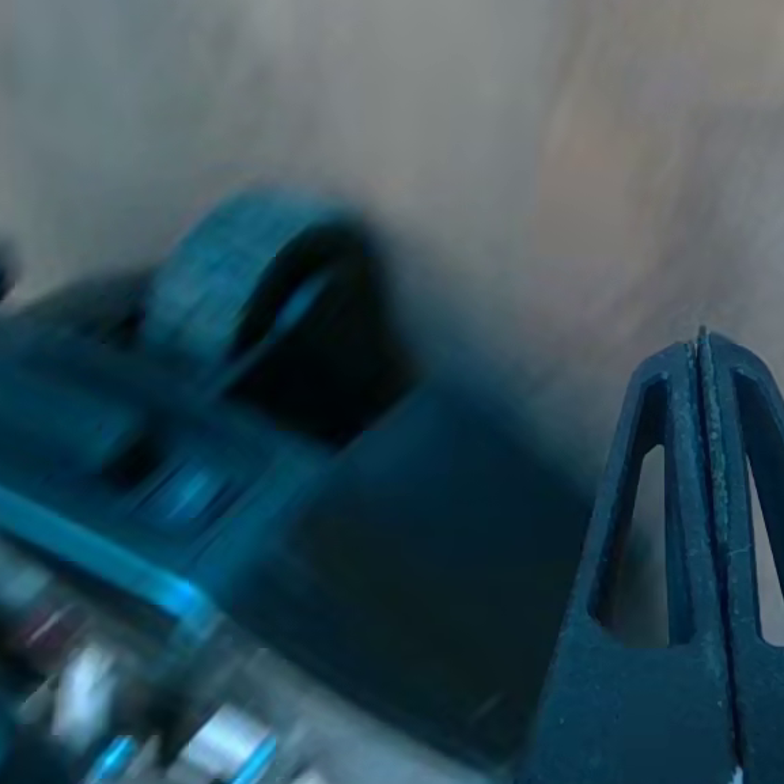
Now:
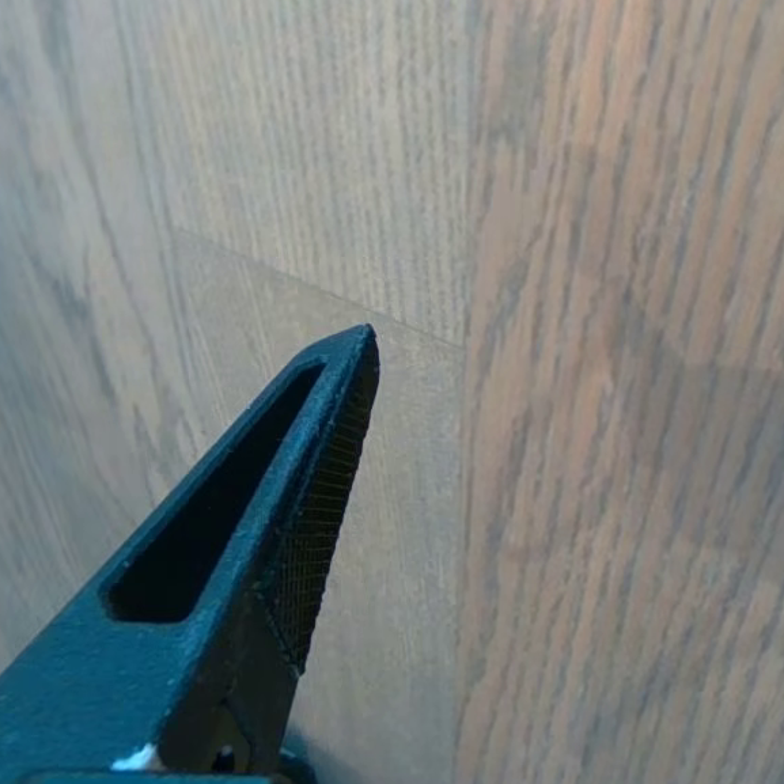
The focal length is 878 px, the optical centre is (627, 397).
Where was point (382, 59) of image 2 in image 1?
out of view
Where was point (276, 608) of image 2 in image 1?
on the gripper
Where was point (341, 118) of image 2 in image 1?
out of view
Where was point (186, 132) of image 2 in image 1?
out of view
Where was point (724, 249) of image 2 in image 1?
out of view
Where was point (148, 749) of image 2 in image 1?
on the gripper
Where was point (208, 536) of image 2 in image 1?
on the gripper
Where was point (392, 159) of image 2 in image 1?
out of view
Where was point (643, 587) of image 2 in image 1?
out of view
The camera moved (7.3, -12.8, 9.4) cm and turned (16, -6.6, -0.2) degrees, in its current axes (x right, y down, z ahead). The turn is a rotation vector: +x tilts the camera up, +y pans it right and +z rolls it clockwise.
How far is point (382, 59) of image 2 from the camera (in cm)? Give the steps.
Same point in image 1: out of view, so can't triangulate
Depth ≈ 22.9 cm
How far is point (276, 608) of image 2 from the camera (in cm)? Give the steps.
Same point in image 1: it moves with the camera, so can't triangulate
Depth ≈ 8.1 cm
